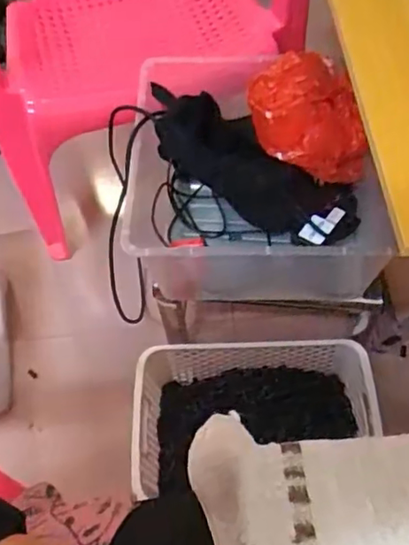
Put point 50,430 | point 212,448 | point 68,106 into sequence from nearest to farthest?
point 212,448 < point 68,106 < point 50,430

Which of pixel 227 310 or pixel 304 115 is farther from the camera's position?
pixel 227 310

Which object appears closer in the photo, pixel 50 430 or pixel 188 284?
pixel 188 284

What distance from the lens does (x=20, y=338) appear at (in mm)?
894

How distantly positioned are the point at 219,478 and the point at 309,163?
42.3 centimetres

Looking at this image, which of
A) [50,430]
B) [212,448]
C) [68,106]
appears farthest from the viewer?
[50,430]

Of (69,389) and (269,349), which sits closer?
(269,349)

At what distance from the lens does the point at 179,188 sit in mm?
777

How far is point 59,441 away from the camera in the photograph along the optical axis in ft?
2.81

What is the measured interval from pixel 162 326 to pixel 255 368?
0.547 ft

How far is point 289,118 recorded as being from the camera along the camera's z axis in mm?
639

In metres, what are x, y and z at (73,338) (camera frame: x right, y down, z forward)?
(-0.207, 0.104, 0.915)

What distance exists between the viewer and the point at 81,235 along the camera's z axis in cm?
116.4

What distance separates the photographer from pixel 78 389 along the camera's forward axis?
0.89 m

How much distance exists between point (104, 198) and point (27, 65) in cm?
35.6

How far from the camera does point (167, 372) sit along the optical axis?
0.81 meters

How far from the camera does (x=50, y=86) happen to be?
750 mm

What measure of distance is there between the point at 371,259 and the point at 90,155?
2.001 ft

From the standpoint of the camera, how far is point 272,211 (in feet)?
2.66

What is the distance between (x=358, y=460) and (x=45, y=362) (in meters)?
0.67

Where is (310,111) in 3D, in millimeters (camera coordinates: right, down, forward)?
(119, -180, 640)

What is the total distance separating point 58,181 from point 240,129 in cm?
45.7

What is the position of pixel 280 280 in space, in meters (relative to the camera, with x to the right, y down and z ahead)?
(0.087, 0.010, 0.656)
